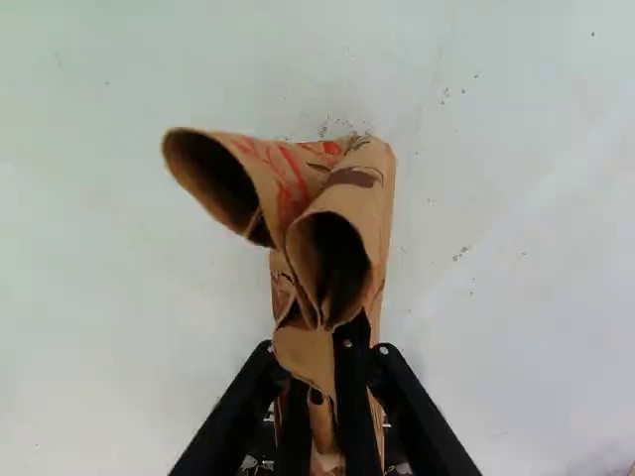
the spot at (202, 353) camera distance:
56.2cm
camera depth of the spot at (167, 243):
45.3cm
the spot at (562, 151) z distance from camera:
39.1cm
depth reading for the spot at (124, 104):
36.2cm
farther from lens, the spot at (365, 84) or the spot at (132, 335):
the spot at (132, 335)
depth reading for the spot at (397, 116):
37.7cm
